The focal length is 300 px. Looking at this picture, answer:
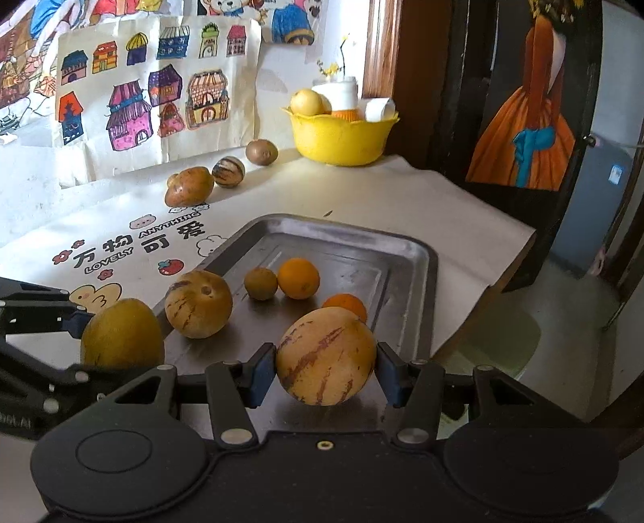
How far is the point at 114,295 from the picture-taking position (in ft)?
0.776

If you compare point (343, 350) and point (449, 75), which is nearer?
point (343, 350)

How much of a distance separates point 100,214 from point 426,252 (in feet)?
1.477

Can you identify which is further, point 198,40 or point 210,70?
point 210,70

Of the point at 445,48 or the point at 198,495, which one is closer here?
the point at 198,495

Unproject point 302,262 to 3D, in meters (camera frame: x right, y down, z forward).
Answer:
(-0.018, -0.011, 0.239)

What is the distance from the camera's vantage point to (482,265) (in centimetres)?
31.1

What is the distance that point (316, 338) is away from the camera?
125mm

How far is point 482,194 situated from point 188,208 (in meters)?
0.857

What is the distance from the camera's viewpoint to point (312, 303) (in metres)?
0.247

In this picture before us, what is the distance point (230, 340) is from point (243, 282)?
0.175ft

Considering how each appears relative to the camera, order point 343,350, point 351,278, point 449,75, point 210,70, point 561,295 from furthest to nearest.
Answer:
point 561,295, point 449,75, point 210,70, point 351,278, point 343,350

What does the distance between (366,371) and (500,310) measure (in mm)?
638

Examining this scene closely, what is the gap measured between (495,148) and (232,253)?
0.845m

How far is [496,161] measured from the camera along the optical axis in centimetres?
77.9

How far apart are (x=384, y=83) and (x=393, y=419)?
59.5 centimetres

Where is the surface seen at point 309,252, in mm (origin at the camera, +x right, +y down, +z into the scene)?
(-16, -25, 305)

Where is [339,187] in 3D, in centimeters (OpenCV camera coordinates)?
(2.2, -13.7, 44.8)

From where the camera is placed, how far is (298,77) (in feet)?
1.685

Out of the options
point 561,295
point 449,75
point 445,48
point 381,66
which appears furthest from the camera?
point 561,295

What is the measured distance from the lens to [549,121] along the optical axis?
0.718m

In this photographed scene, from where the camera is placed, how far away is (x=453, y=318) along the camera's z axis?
239 millimetres

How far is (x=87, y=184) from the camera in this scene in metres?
0.357
